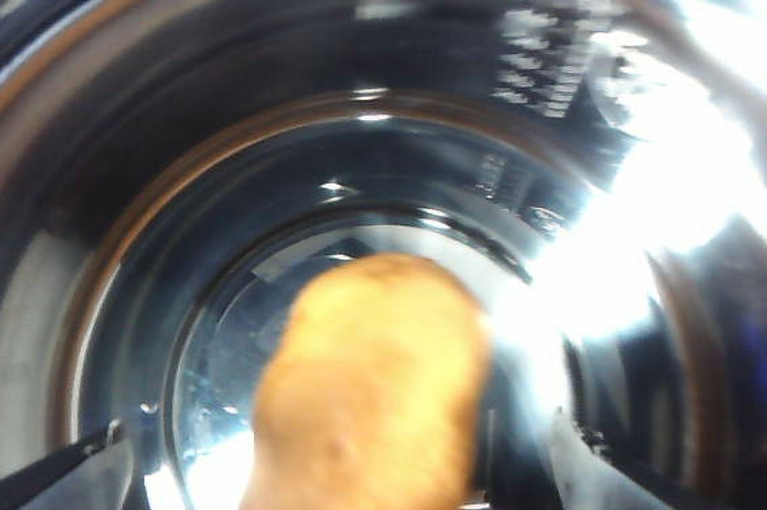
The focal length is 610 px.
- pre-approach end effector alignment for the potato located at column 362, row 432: Right by 4 millimeters, up by 3 millimeters
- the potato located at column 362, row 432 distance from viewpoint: 131 millimeters
